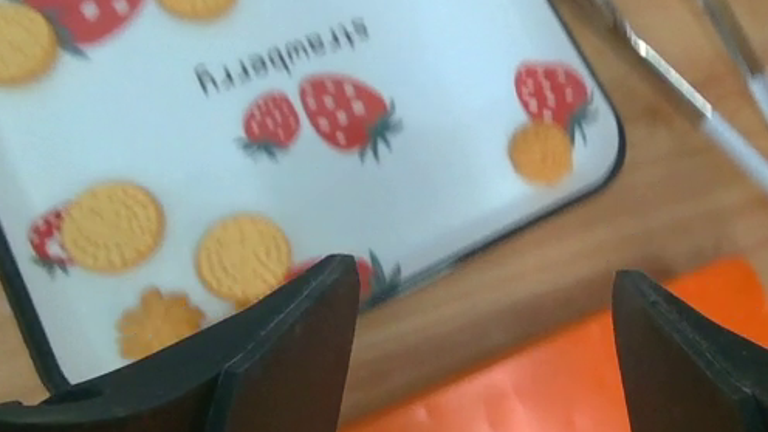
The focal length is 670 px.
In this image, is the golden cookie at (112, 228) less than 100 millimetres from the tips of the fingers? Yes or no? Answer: no
